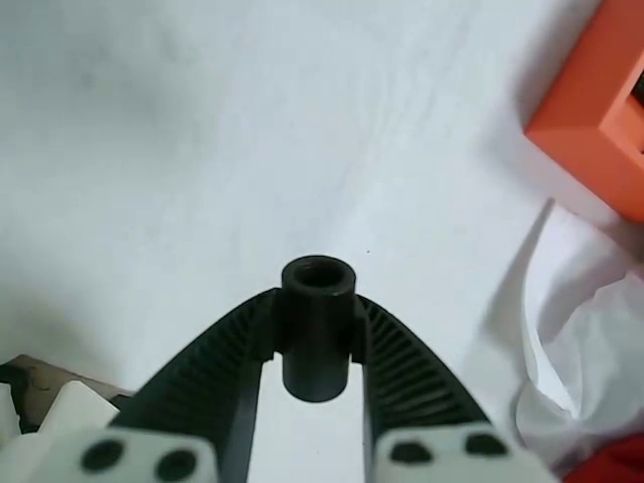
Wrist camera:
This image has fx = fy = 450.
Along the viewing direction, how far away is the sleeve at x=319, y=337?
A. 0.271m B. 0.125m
B.
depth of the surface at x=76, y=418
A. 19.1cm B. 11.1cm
A.
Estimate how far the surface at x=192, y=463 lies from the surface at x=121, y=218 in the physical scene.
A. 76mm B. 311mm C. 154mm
C.
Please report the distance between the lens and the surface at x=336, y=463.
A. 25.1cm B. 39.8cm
A.
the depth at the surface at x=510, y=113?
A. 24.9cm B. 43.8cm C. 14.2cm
A.
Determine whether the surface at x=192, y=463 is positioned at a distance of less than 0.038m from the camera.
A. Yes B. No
B.
